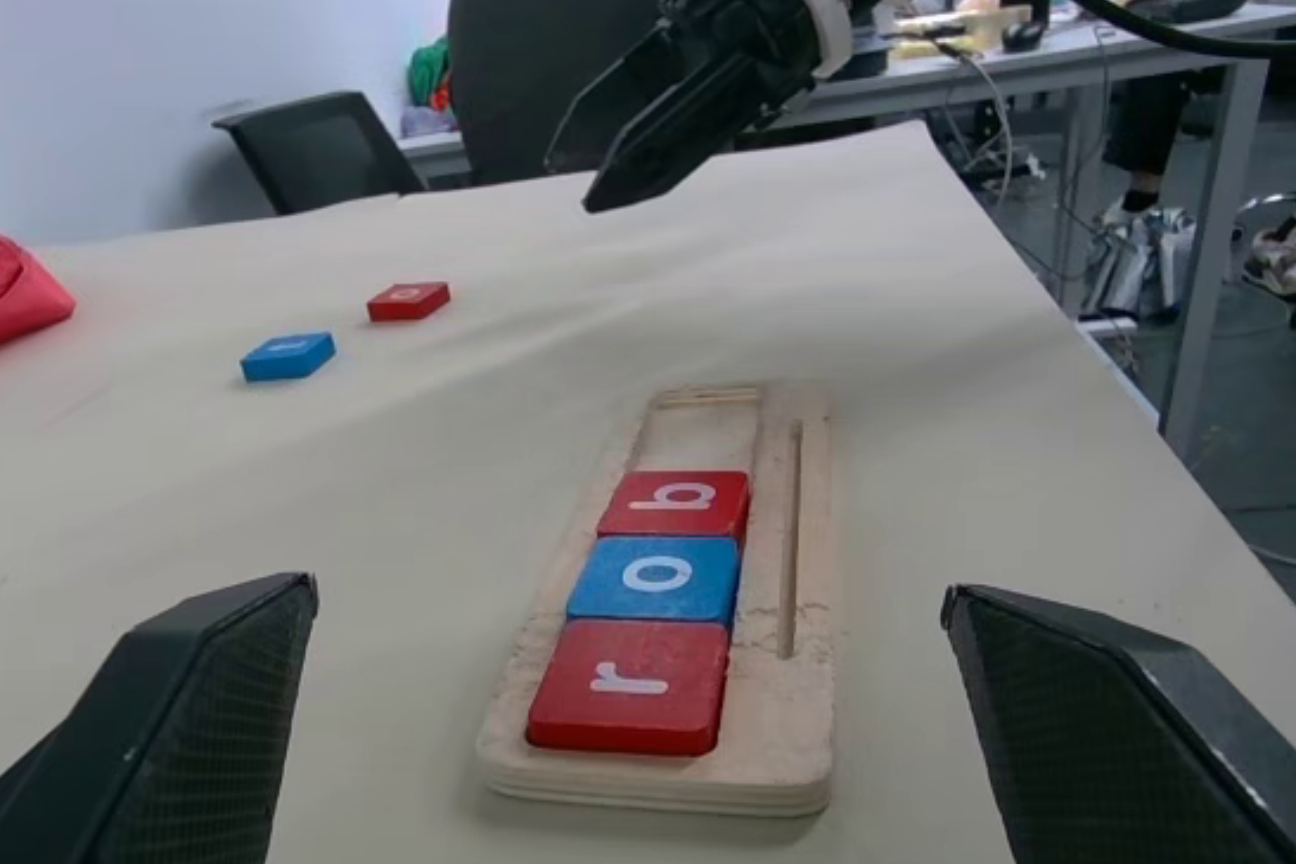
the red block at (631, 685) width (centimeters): 2.9
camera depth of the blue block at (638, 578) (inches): 7.0
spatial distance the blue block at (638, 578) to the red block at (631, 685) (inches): 1.2
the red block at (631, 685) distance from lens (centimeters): 15.1
